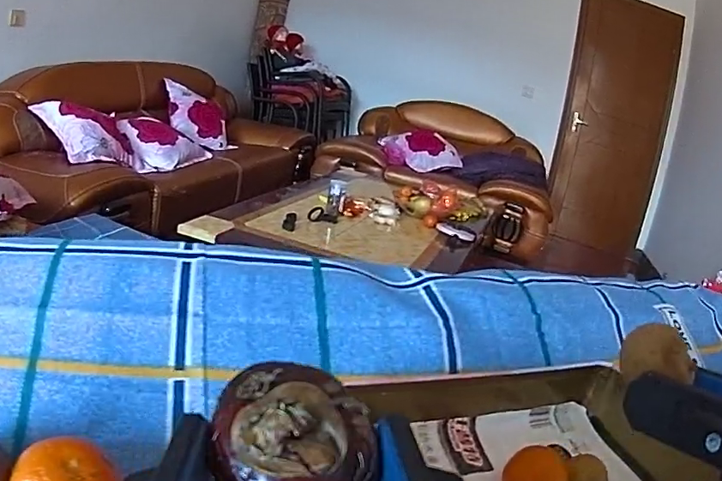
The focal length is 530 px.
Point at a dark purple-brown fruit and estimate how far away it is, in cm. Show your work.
Position in the image: (295, 450)
Edges: (211, 450), (377, 450)
Apparent span = 377 - 211 = 166 px
Physical span ~ 3.5 cm
Depth = focal length * physical span / apparent span = 530 * 3.5 / 166 = 11.2 cm
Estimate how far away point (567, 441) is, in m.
0.28
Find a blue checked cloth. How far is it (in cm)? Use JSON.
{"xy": [94, 330], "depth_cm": 26.6}
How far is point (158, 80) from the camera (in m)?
2.85
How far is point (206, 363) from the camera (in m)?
0.27
